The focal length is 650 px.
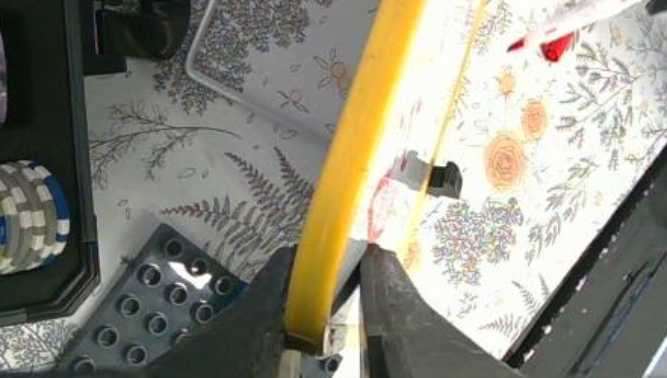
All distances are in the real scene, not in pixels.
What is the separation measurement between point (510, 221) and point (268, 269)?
1.149 ft

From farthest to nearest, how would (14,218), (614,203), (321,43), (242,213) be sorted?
1. (614,203)
2. (321,43)
3. (242,213)
4. (14,218)

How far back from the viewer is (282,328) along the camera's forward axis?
97 millimetres

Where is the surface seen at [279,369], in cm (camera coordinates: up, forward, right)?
(-2.2, 8.1, -0.7)

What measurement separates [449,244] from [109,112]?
0.733 ft

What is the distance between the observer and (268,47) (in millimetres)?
339

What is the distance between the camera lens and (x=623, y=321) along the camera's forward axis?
521 millimetres

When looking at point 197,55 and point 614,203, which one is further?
point 614,203

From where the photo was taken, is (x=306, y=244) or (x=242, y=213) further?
(x=242, y=213)

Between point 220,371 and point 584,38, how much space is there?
0.473 meters

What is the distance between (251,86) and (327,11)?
64 mm

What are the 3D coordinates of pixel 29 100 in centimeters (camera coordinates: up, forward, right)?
(3.1, 23.2, -10.8)

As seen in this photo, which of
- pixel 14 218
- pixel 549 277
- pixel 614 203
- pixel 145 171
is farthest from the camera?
pixel 614 203

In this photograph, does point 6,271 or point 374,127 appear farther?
point 6,271

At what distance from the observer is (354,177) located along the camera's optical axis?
0.095m

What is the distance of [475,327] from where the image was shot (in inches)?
16.96

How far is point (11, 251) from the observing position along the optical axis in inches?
8.74

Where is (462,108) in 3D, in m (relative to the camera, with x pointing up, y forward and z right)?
(0.052, 0.415, 0.083)

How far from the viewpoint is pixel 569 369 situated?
487 millimetres

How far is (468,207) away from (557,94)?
119 millimetres

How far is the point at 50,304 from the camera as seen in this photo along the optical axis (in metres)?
0.239

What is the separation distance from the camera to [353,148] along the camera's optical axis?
0.095 metres

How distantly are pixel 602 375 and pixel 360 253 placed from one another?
459mm
